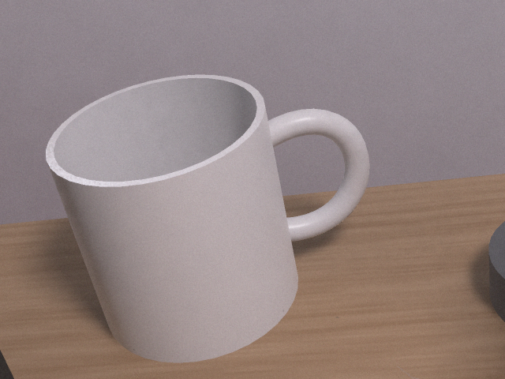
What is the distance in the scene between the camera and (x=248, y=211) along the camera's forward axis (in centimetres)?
27.5

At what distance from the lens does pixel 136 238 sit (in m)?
0.266

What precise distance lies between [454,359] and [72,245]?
19.1cm

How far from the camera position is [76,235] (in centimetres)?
28.9

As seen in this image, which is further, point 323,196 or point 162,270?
point 323,196

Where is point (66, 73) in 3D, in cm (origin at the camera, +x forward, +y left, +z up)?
(68.4, 16.2, 10.2)

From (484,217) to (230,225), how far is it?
4.96 inches

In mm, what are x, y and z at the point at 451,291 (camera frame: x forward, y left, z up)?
(303, -77, -39)

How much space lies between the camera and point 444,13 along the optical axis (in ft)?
2.048

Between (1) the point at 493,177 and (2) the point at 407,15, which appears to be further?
(2) the point at 407,15

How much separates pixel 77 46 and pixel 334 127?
0.426 metres

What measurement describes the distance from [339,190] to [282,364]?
0.243 feet

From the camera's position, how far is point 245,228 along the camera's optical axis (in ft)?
0.908

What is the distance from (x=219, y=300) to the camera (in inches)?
11.14

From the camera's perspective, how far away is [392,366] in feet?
0.906

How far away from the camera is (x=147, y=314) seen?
0.939 ft
